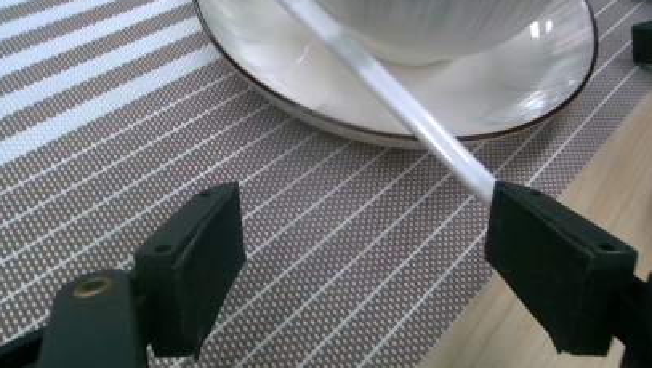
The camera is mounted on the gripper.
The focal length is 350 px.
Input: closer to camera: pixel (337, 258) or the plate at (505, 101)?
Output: Pixel (337, 258) is closer.
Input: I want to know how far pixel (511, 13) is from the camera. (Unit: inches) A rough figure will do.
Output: It's 4 in away.
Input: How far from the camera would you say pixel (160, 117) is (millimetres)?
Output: I'd estimate 149 mm.
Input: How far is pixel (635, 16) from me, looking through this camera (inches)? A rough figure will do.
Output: The depth is 8 in.
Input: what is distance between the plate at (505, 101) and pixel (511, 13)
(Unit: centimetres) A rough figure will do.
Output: Approximately 5 cm.
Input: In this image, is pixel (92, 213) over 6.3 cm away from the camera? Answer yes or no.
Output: Yes.
